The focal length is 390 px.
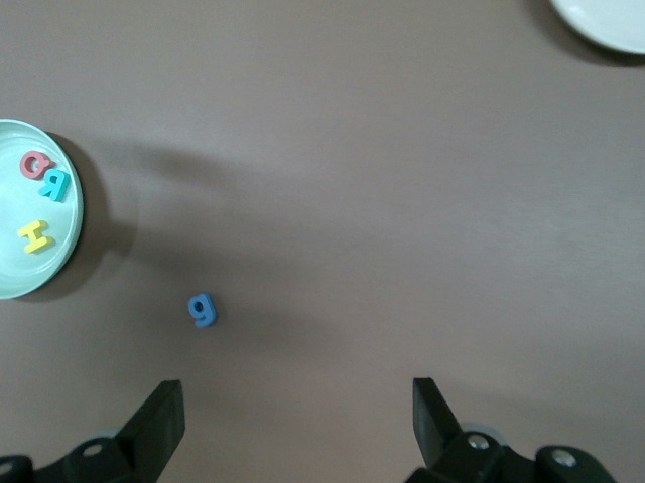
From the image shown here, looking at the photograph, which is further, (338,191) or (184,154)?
(184,154)

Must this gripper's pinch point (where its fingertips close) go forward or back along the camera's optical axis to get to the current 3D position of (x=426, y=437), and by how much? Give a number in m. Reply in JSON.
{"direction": "back", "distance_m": 0.036}

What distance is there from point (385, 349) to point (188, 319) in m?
0.21

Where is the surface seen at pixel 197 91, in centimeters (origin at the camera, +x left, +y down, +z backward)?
(13.7, -16.4, -41.6)

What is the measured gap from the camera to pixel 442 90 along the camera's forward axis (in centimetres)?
37.4

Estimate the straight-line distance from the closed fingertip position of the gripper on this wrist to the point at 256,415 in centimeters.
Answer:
27.4

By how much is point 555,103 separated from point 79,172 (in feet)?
1.65

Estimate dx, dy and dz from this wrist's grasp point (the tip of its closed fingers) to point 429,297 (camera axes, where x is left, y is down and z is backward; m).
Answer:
(-0.112, -0.008, -0.211)

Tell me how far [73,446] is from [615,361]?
0.57 meters

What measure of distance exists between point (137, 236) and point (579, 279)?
44.7 centimetres

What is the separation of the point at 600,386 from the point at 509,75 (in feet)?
0.98

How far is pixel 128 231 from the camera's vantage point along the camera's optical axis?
16.86 inches

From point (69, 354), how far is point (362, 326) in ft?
1.10

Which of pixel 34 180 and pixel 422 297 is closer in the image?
pixel 422 297

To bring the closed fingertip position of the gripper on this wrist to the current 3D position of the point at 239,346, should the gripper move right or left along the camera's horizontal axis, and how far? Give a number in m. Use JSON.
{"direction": "left", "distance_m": 0.078}

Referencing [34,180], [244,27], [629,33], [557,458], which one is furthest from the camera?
[34,180]

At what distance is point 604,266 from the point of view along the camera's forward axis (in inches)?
13.77

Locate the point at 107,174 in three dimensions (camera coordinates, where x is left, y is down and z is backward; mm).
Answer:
(243, -77, -433)

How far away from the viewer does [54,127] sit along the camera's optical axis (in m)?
0.44

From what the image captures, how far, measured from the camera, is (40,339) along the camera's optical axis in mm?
446

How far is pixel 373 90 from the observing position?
0.39m

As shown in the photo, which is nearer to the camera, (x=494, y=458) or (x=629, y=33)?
(x=494, y=458)

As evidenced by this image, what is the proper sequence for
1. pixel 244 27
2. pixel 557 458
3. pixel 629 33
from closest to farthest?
pixel 557 458, pixel 629 33, pixel 244 27

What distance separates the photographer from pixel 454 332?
37.1cm

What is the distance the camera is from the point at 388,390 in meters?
0.38

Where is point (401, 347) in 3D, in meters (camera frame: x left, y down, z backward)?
(-0.075, 0.102, -0.379)

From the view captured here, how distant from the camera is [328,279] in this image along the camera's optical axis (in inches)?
15.39
